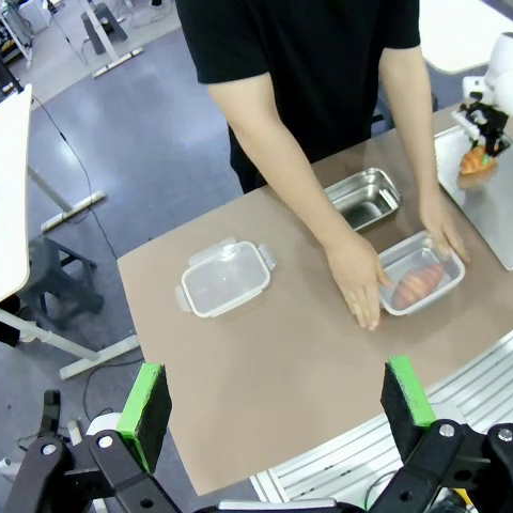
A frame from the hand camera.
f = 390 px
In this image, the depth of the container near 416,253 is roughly 32 inches.
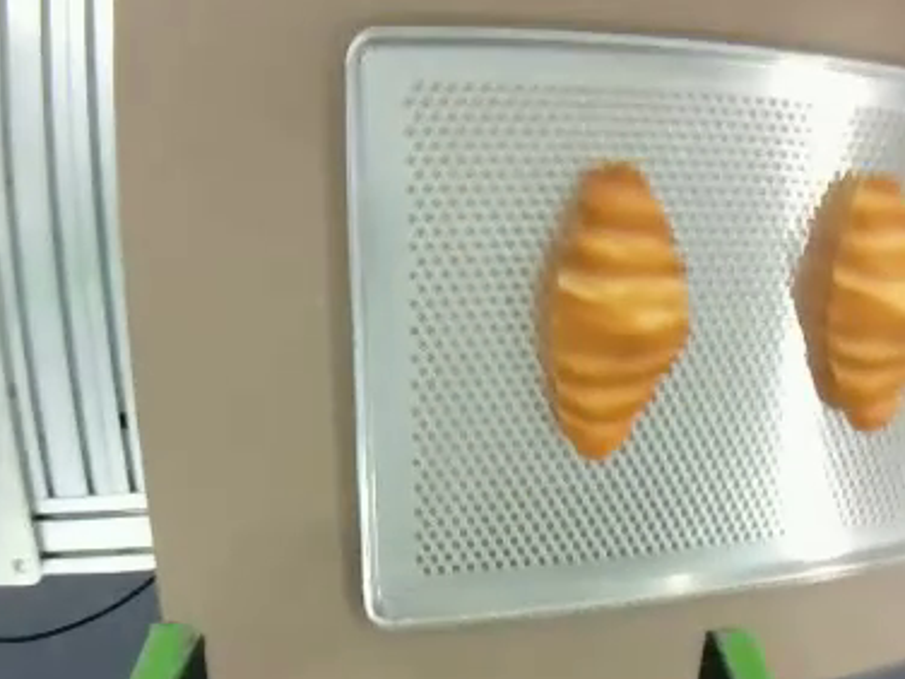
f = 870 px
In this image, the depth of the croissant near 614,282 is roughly 16 inches.
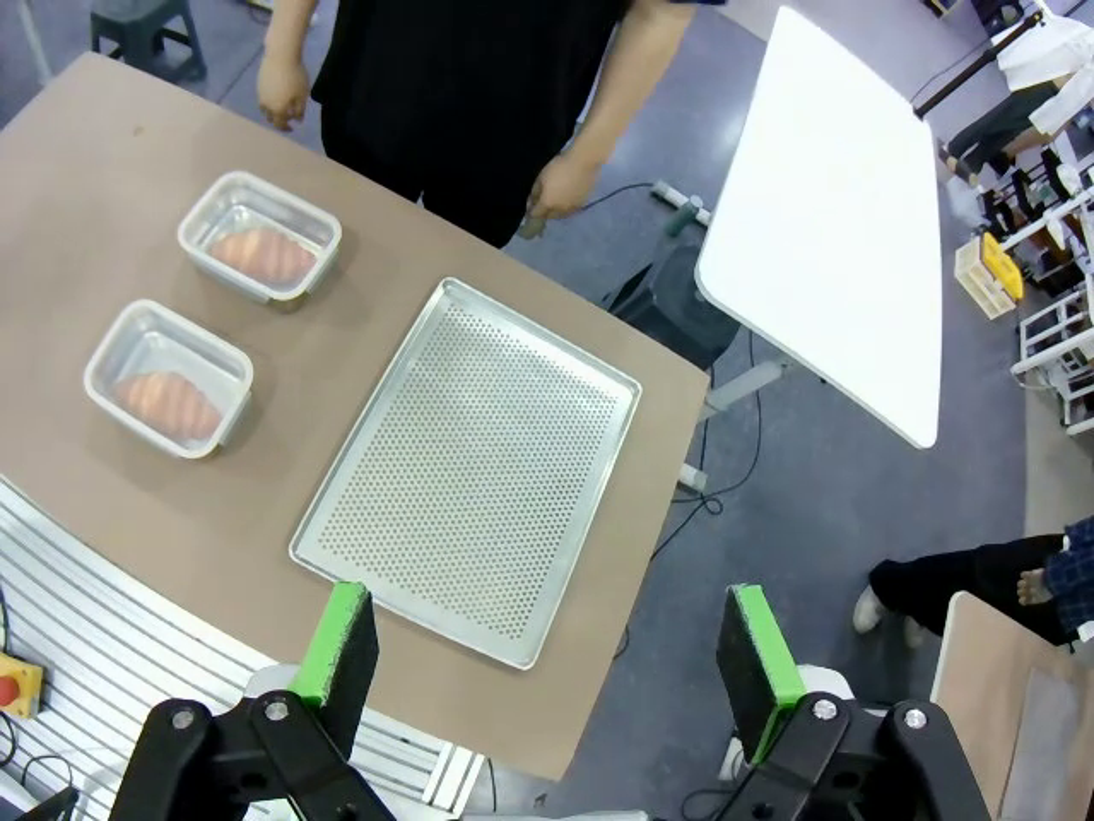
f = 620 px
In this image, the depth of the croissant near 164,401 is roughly 23 inches.
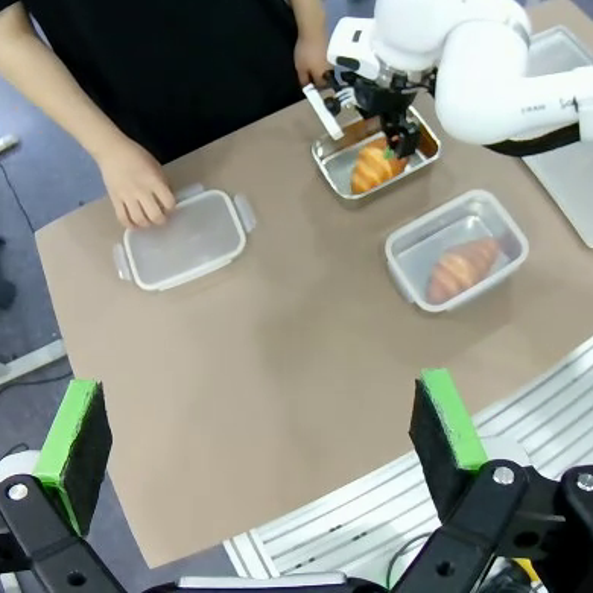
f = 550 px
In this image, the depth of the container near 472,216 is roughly 32 inches.
